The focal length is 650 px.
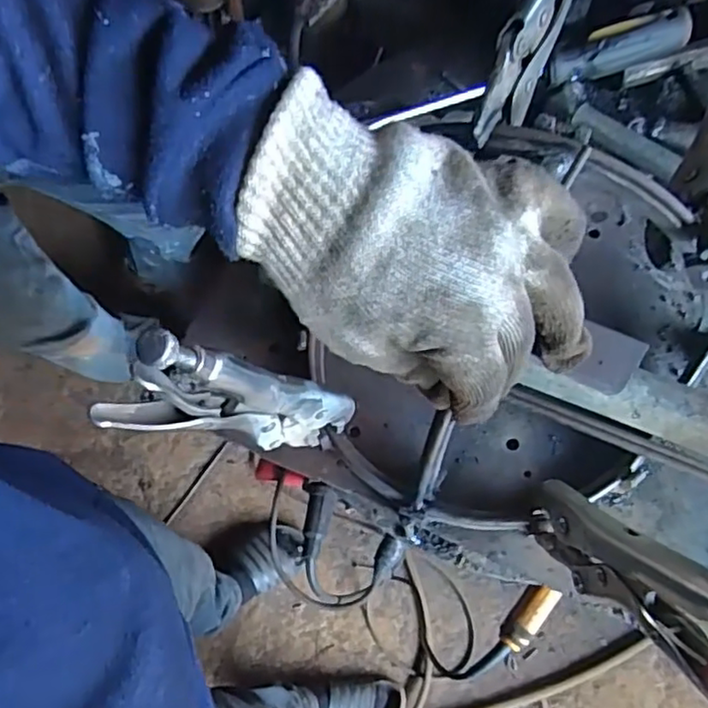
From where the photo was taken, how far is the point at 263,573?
1132mm

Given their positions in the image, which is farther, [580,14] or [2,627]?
[580,14]

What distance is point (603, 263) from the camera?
0.44 metres

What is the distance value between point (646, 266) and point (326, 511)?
0.54 meters

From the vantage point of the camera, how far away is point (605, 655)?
42.30 inches

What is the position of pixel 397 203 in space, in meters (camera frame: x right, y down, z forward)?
(0.016, -0.054, 0.240)

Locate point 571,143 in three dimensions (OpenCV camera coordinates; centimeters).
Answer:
(10.8, -10.3, 32.4)

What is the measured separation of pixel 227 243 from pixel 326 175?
0.04 m

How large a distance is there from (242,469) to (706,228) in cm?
102.3

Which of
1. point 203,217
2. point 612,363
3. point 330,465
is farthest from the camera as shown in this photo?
point 330,465

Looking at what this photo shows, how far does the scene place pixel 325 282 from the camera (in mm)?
246

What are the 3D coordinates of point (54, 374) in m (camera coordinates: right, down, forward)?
(-0.588, 0.043, 1.305)

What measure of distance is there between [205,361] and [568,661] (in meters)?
1.08

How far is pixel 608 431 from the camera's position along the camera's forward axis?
37.5 cm

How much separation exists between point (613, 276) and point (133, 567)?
1.126 ft

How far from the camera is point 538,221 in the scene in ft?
0.91

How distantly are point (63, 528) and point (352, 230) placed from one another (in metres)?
0.17

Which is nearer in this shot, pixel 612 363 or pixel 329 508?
pixel 612 363

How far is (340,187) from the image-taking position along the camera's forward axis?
0.24m

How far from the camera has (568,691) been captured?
1064 mm

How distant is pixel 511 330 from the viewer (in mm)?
264

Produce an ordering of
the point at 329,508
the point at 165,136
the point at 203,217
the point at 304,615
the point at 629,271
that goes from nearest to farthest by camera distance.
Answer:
the point at 165,136 → the point at 203,217 → the point at 629,271 → the point at 329,508 → the point at 304,615
